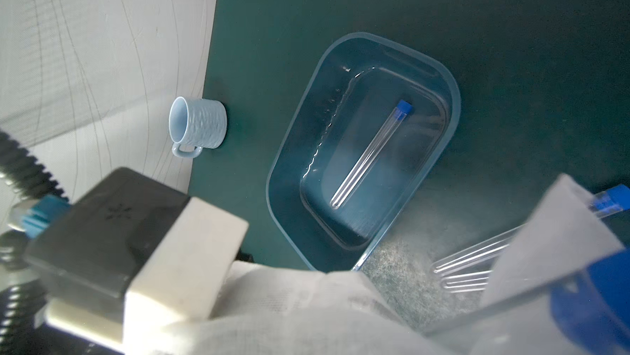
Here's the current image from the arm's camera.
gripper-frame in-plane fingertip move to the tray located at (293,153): left: 0.9 centimeters, down: 6.1 centimeters
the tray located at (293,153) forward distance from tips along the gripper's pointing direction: 24.1 centimeters
